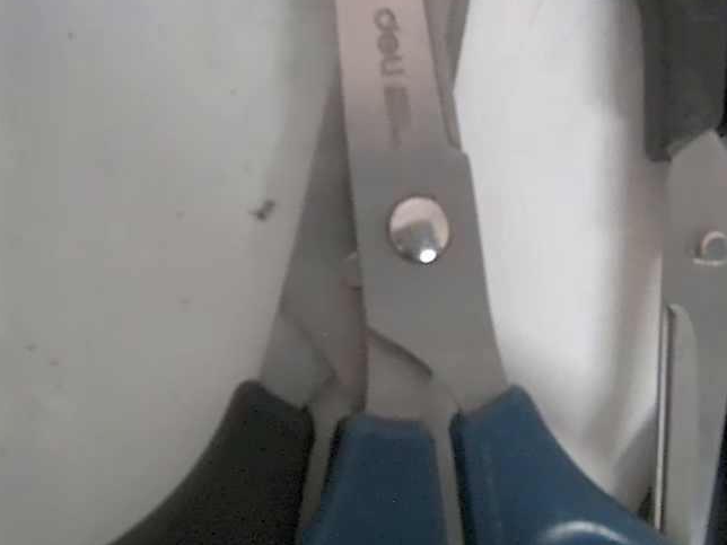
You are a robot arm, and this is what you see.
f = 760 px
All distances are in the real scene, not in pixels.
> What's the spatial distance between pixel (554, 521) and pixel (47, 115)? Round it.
7 centimetres or so.
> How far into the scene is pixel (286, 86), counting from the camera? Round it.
10 centimetres or so.
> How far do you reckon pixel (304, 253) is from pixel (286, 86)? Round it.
It comes to 2 centimetres.
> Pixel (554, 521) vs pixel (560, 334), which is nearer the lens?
Pretty sure it's pixel (554, 521).
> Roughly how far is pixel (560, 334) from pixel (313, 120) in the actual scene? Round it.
Close to 4 centimetres.
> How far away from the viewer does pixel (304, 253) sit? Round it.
Its depth is about 10 centimetres.
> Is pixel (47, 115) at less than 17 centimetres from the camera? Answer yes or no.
yes
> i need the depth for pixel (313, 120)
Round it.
Its depth is about 10 centimetres.
